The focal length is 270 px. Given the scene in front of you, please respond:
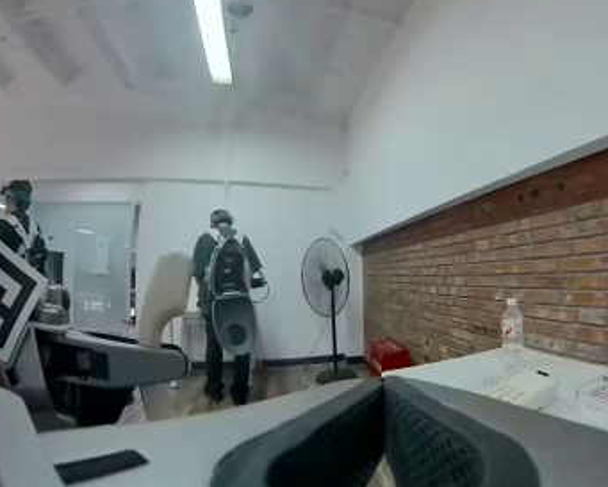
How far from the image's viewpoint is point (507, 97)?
0.762 metres

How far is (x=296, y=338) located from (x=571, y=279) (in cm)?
279.5

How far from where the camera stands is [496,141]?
837mm

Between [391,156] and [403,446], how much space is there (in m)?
2.098

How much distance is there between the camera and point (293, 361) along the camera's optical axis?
3014 millimetres

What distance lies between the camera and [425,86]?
1.416 metres

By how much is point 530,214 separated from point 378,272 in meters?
1.791

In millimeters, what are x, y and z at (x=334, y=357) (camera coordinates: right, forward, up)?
(270, 2628, -1161)

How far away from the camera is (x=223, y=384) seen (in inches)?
91.01

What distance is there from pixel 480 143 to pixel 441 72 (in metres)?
0.621

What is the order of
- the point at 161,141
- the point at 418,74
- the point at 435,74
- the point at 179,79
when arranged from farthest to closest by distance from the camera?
the point at 161,141, the point at 179,79, the point at 418,74, the point at 435,74

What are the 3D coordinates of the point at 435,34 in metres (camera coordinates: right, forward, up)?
(0.722, 1.275, 1.306)

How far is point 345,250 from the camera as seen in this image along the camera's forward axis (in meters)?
3.189

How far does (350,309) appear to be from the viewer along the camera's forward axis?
121.56 inches

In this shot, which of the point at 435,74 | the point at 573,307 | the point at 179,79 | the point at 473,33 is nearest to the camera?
the point at 573,307

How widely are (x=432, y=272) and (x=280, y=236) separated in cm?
197.9

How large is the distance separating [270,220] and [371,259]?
126.7cm

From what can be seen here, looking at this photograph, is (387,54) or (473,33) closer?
(473,33)

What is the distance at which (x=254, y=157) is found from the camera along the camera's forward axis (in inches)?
129.60

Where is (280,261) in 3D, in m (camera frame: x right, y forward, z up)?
(-0.268, 3.163, -0.203)

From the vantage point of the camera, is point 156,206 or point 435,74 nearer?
point 435,74

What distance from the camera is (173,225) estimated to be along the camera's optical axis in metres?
3.130

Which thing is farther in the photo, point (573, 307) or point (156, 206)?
point (156, 206)
